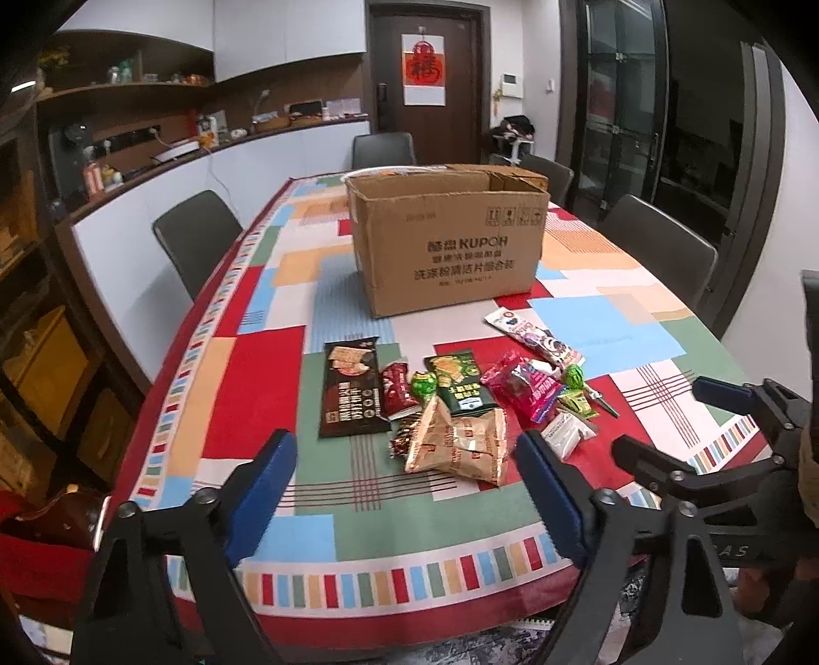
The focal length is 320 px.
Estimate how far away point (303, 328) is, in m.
0.389
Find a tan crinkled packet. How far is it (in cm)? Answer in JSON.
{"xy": [458, 446], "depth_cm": 22.5}
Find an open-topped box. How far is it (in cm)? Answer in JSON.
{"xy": [444, 241], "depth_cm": 34.1}
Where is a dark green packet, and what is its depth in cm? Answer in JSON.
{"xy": [458, 382], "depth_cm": 30.0}
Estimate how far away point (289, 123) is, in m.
1.674
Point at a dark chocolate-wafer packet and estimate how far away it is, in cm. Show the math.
Pixel: (351, 392)
Edge pixels: (322, 392), (380, 384)
Apparent size = √((380 − 322)² + (392 − 384)²) = 59 px
Real size ≈ 5.7 cm
Depth = focal length × real size / apparent size = 320 × 5.7 / 59 = 30.9 cm
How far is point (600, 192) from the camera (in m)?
1.543
